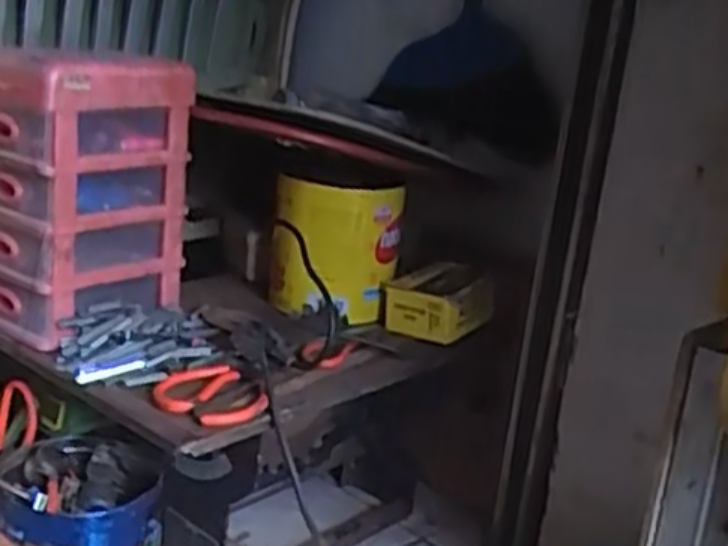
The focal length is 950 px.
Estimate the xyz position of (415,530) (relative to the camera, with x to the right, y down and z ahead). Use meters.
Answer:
(0.059, 0.298, 1.099)

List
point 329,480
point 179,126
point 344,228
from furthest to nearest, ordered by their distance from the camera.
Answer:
point 329,480
point 344,228
point 179,126

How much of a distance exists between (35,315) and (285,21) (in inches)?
19.76

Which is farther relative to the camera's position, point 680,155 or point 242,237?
point 242,237

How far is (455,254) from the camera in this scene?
107.0 cm

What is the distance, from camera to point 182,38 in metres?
1.141

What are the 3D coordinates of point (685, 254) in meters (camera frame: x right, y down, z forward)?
(0.289, -0.017, 0.864)

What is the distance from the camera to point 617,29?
86.3 centimetres

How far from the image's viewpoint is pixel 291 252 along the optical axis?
101.9 centimetres

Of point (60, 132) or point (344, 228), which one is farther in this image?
point (344, 228)

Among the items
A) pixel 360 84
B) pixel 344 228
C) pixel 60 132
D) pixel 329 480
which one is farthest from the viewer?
pixel 360 84

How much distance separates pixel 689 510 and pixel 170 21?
0.762 metres

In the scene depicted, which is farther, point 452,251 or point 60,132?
point 452,251

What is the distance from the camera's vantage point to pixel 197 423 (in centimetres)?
77.6

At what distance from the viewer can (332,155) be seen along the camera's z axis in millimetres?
929

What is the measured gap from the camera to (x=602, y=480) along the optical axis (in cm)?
95.2

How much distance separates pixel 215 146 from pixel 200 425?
42.5 centimetres

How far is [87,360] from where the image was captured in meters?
0.851

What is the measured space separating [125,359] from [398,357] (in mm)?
266

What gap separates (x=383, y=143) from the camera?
0.897 meters

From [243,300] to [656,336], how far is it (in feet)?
1.449

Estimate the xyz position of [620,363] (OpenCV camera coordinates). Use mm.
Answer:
(250, 89, 931)

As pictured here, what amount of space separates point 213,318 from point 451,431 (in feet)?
1.187
